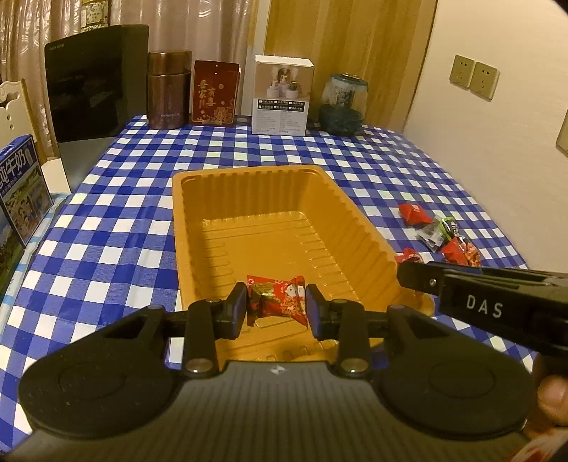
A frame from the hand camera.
Query: The black panel @ (96, 82) vs the red wrapped candy @ (279, 300), which is nearer the lens?
Result: The red wrapped candy
Query: Now find how far the blue-and-white checked tablecloth @ (117, 227) is from the black panel @ (96, 82). Give it in millimeters.
Result: About 632 mm
Query: Is it more than 740 mm from the camera to the point at (142, 196)?
Result: No
Query: How far into the scene is the orange plastic tray @ (185, 227), counting from the camera in millimeters?
Result: About 250 mm
